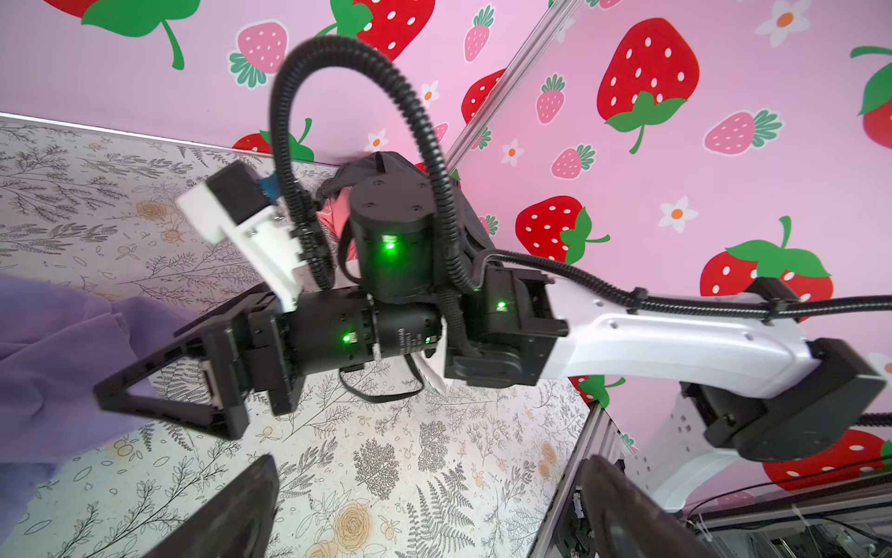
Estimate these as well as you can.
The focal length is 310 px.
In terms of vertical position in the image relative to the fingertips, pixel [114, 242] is further up.
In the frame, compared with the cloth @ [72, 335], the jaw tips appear lower.
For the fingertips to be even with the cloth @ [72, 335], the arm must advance 146 mm.
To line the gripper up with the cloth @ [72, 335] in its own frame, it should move 280 mm to the left and 49 mm down.
